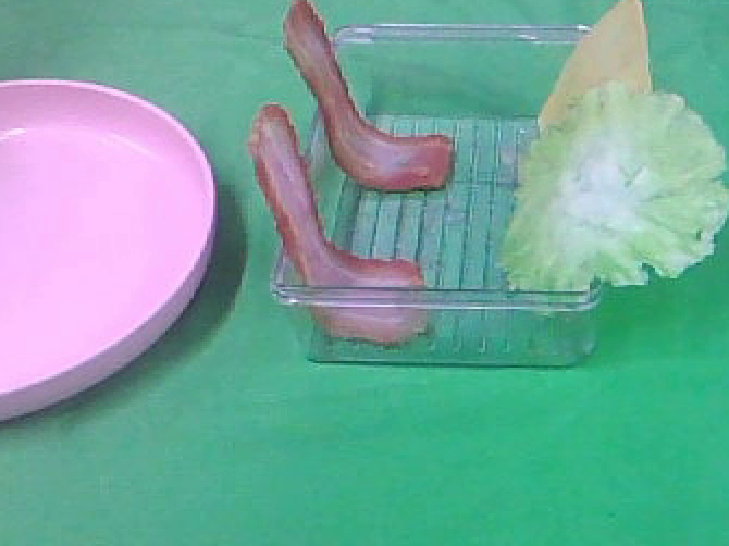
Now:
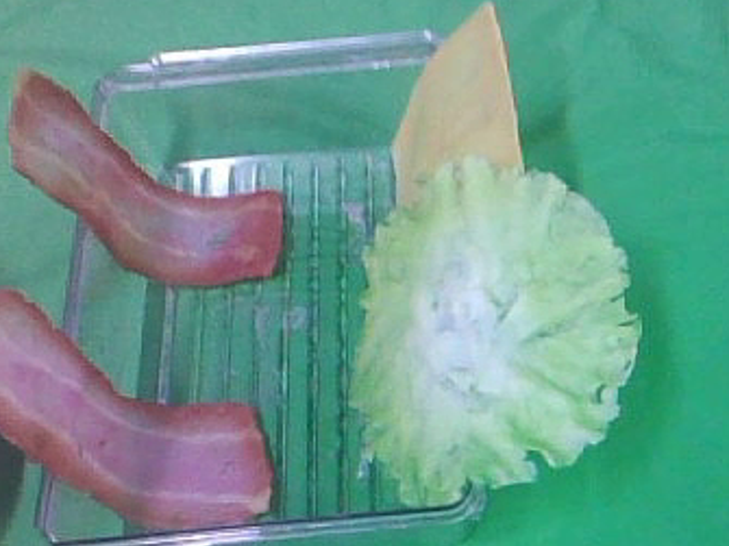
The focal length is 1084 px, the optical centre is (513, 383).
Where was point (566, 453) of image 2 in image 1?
[672, 268]
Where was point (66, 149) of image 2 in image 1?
[316, 56]
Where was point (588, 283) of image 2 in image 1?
[695, 167]
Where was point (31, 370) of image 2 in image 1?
[281, 172]
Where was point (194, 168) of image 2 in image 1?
[385, 119]
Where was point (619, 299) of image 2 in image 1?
[717, 180]
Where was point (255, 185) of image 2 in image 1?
[431, 132]
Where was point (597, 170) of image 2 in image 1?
hidden
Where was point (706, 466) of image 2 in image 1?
out of view
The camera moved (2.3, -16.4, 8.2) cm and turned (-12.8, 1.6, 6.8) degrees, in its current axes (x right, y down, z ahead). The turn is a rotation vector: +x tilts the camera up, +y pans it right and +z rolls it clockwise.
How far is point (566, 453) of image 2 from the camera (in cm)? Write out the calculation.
Same point in image 1: (672, 268)
Lens distortion: small
Without the rotation = (672, 268) rotated by (12.8, -1.6, -6.8) degrees = (618, -3)
Shift in y = -3 − 453 = -456 px
Pixels from centre = -3 − 383 = -386 px
Depth = (focal length × move down − pixels from centre × move ahead) ÷ shift = (1084 × (-16.4) − (-386) × 8.2) ÷ (-456) = (-17777.6 − (-3165.2)) ÷ (-456) = -14612.4 ÷ (-456) = 32.0 cm
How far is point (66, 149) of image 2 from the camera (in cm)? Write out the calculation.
Same point in image 1: (316, 56)
Lens distortion: small
Without the rotation = (316, 56) rotated by (12.8, -1.6, -6.8) degrees = (207, -203)
Shift in y = -203 − 149 = -352 px
Pixels from centre = -203 − 383 = -586 px
Depth = (focal length × move down − pixels from centre × move ahead) ÷ shift = (1084 × (-16.4) − (-586) × 8.2) ÷ (-352) = (-17777.6 − (-4805.2)) ÷ (-352) = -12972.4 ÷ (-352) = 36.9 cm
